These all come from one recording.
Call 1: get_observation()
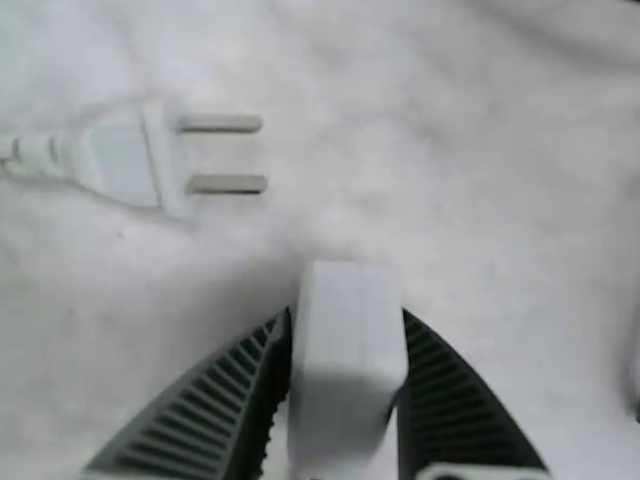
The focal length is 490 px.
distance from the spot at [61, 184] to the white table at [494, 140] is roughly 9 centimeters
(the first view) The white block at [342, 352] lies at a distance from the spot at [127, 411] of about 8 centimeters.
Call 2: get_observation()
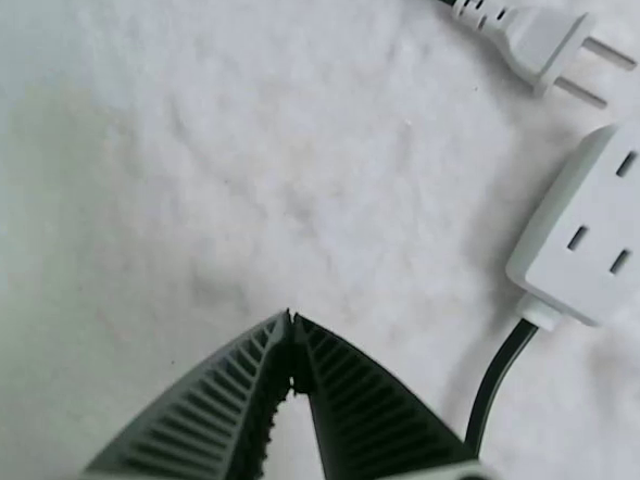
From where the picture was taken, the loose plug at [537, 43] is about 14 centimeters away.
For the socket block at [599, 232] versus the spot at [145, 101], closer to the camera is the socket block at [599, 232].
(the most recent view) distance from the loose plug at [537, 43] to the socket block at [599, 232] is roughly 6 centimeters
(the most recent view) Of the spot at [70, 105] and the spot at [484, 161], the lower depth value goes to the spot at [484, 161].
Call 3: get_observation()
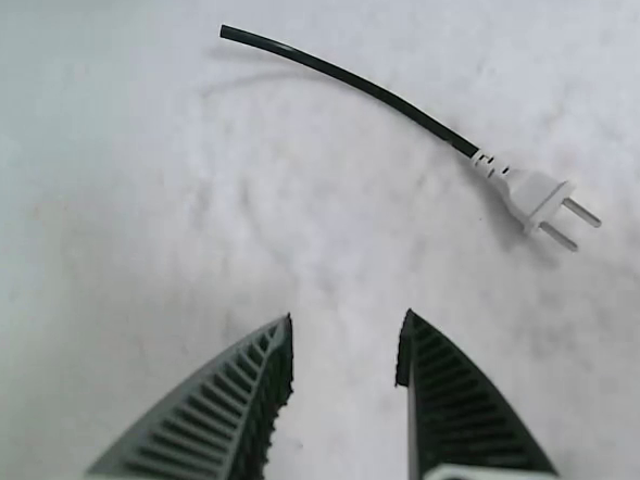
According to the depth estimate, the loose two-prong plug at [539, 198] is 18 centimeters from the camera.
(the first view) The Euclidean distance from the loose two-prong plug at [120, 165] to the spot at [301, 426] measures 7 centimeters.
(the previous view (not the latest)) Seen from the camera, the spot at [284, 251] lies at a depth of 16 centimeters.
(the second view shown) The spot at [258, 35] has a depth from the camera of 16 centimeters.
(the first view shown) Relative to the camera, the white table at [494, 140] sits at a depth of 11 centimeters.
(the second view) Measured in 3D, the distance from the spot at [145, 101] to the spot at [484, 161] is 12 centimeters.
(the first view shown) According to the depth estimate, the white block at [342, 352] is 10 centimeters from the camera.
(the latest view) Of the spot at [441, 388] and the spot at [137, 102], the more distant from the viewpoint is the spot at [137, 102].
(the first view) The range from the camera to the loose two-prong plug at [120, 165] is 9 centimeters.
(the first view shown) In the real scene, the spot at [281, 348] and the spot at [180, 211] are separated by 4 centimeters, point to point.
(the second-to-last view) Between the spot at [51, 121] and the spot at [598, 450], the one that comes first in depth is the spot at [598, 450].
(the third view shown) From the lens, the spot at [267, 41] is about 23 centimeters away.
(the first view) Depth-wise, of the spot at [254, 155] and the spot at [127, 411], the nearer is the spot at [254, 155].
